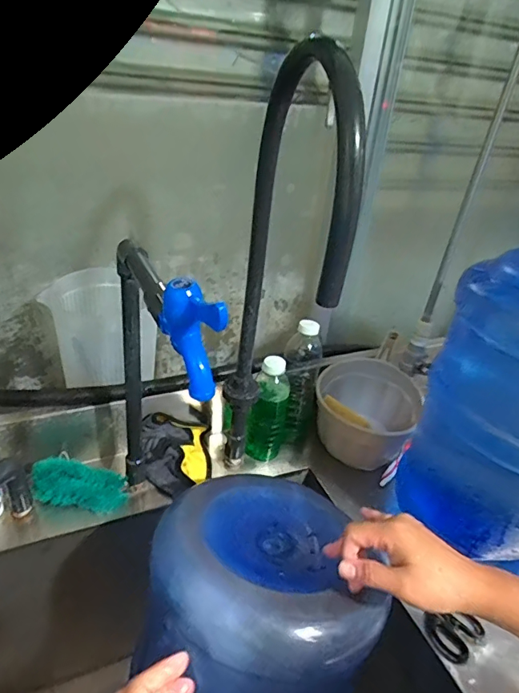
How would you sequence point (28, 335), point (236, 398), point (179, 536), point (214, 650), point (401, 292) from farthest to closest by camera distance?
point (401, 292)
point (28, 335)
point (236, 398)
point (179, 536)
point (214, 650)

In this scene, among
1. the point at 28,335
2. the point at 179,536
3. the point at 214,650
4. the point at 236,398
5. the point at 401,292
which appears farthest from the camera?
the point at 401,292

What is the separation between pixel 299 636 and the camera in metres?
0.42

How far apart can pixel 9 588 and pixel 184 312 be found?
0.57 m

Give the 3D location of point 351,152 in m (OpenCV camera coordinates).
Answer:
(0.066, -0.138, 0.343)

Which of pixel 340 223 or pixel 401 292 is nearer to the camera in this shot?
pixel 340 223

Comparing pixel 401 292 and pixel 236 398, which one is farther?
pixel 401 292

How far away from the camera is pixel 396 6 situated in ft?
2.31

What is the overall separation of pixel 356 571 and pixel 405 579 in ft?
0.14

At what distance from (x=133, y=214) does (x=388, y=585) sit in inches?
22.55

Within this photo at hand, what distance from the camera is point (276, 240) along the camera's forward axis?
32.61 inches

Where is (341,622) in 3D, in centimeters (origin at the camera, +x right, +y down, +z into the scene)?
(7.4, 25.0, 43.4)

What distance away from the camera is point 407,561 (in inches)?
16.09

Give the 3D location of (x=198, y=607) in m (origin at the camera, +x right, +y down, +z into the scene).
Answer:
(-0.055, 0.234, 0.429)

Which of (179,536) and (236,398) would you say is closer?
(179,536)

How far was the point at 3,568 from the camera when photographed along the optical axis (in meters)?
0.65

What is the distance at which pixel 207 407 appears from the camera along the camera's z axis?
81.6cm

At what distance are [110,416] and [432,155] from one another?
85.3cm

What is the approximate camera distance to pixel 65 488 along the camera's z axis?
631 mm

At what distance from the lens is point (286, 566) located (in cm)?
49.3

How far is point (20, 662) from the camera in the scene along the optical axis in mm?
727

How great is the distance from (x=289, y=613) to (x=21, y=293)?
1.809ft

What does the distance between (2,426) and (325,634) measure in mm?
472
